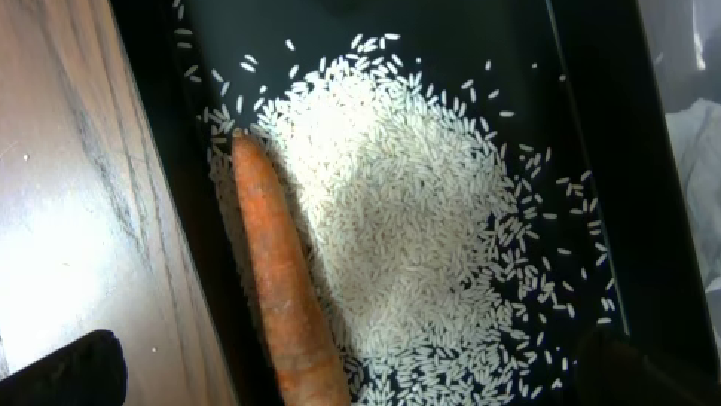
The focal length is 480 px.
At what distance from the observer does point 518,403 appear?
0.23m

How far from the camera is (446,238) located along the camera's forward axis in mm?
219

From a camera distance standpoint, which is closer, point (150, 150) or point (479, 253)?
point (150, 150)

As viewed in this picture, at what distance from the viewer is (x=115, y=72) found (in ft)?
0.63

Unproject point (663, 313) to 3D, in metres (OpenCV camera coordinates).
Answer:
(0.132, 0.048, 0.214)

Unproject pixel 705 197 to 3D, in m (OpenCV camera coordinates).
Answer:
(0.151, -0.003, 0.214)

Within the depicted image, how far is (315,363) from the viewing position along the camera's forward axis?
190mm

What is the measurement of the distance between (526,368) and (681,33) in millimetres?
175

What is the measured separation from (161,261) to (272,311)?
5.4cm

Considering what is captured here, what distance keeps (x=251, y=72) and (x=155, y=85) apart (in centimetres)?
4.2

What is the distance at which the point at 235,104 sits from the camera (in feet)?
0.66

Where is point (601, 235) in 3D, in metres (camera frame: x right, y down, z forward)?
(0.114, 0.015, 0.232)

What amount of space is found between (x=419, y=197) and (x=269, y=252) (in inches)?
2.76

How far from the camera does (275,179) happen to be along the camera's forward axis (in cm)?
19.3

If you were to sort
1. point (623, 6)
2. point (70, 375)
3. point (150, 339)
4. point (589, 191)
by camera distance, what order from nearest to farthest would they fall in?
point (70, 375) < point (623, 6) < point (150, 339) < point (589, 191)

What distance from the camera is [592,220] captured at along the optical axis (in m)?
0.23

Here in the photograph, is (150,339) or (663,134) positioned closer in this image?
(663,134)

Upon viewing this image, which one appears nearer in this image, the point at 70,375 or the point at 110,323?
the point at 70,375

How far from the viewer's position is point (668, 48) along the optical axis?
0.749ft

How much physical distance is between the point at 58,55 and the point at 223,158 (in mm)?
77

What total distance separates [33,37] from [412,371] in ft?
0.70

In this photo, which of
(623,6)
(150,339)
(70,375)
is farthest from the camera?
(150,339)

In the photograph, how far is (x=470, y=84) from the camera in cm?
21.5
